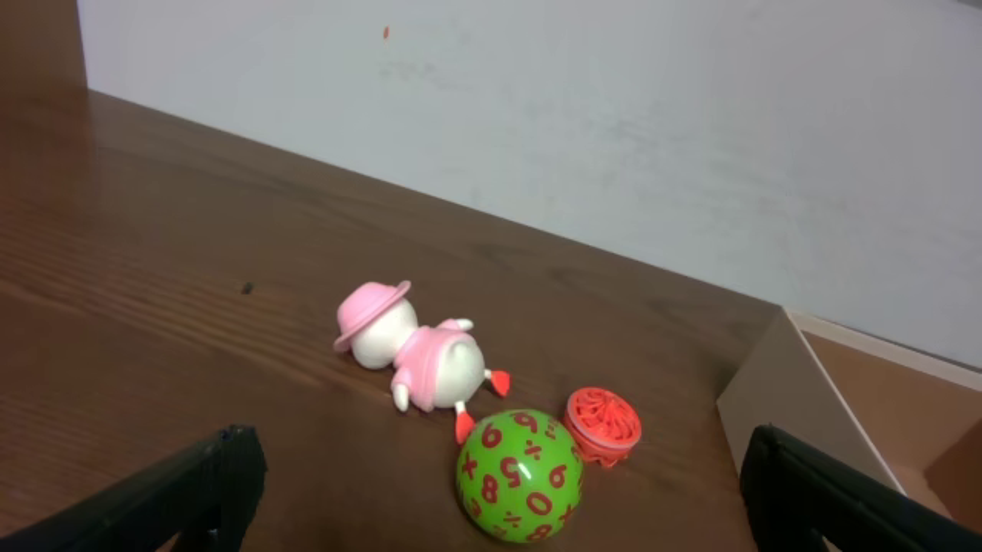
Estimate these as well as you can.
**Question:** If x-coordinates increased from the right edge toward the left edge, would the orange toy at <602, 420> have a higher x-coordinate than the pink soft toy at <434, 354>?
a: no b: yes
**Answer:** a

**Question:** Which side of the pink soft toy at <434, 354>, right or left from the camera's view, is nearer to the orange toy at <602, 420> for a hand to reach in?
a: right b: left
**Answer:** a

**Question:** A caption banner slides in from one edge of the photo. From which edge, bottom or top, must it come to cover the pink soft toy at <434, 354> before the green ball?
a: bottom b: top
**Answer:** b

